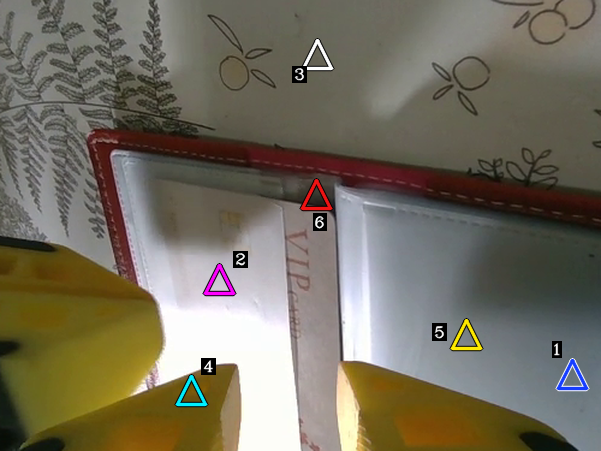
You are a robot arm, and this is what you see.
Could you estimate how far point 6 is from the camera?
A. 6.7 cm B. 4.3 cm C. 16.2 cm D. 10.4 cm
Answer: D
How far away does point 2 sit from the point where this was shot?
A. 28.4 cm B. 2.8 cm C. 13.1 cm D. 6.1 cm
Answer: C
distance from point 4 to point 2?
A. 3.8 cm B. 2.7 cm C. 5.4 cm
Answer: C
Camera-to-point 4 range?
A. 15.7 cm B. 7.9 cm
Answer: B
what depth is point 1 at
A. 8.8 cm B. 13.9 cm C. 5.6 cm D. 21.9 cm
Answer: A
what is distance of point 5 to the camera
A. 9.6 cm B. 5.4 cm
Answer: A
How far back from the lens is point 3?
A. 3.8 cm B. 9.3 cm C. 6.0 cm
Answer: B
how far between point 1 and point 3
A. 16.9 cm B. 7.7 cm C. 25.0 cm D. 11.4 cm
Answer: B
